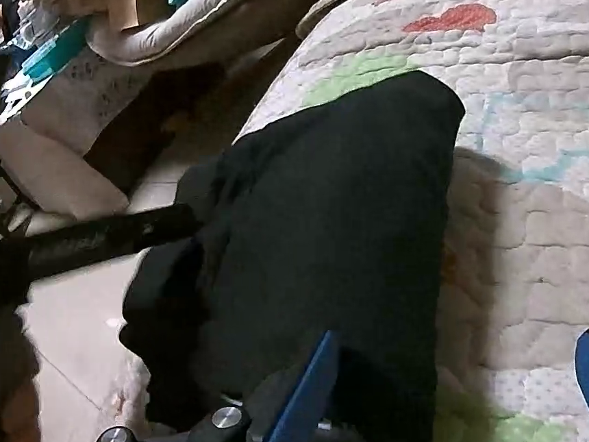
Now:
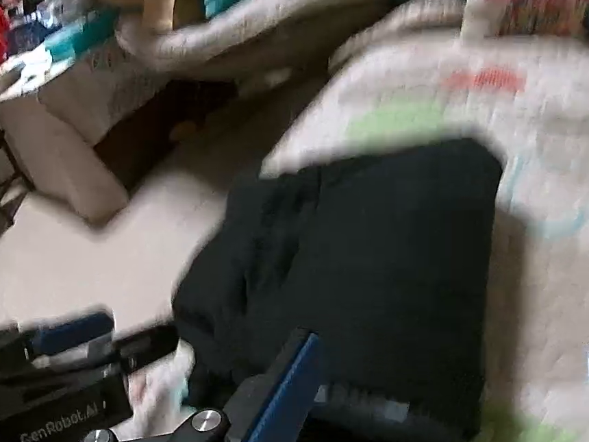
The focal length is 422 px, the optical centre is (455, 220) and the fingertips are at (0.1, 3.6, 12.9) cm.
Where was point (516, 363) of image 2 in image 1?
[489, 344]
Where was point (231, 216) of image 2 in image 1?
[179, 206]
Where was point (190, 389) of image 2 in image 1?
[151, 401]
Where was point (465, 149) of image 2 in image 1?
[406, 86]
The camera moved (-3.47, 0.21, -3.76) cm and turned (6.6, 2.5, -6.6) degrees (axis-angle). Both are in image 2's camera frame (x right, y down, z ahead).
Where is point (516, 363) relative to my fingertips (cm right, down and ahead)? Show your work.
In image 1: (489, 344)
Lens distortion: small
Corrected for the turn = (489, 344) rotated by (-6.6, -2.5, 6.6) degrees = (454, 401)
Shift in x = 454 - 516 = -62 px
Pixels from centre = 454 - 455 = -1 px
Depth = (focal length * move right - pixels from centre * move ahead) / shift = (422 * (-3.47) - (-1) * (-3.76)) / (-62) = (-1464.34 - 3.76) / (-62) = -1468.1 / (-62) = 23.7 cm
Right of the camera ~ 3.5 cm
Down from the camera ~ 8.5 cm
From the fingertips = (right, down, depth) - fingertips = (3.5, 8.5, 23.7) - (0.1, 3.6, 12.9) = (3.4, 4.9, 10.8) cm
Would closing now pinch that exact spot? no
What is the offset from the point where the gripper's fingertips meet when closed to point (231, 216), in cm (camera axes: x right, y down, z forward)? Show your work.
In image 1: (179, 206)
Lens distortion: too large to triangulate
Estimated depth ~ 24.8 cm
Right of the camera ~ -14.6 cm
Down from the camera ~ -0.2 cm
From the fingertips = (right, down, depth) - fingertips = (-14.6, -0.2, 24.8) - (0.1, 3.6, 12.9) = (-14.7, -3.8, 11.9) cm
Would closing now pinch that exact spot? no
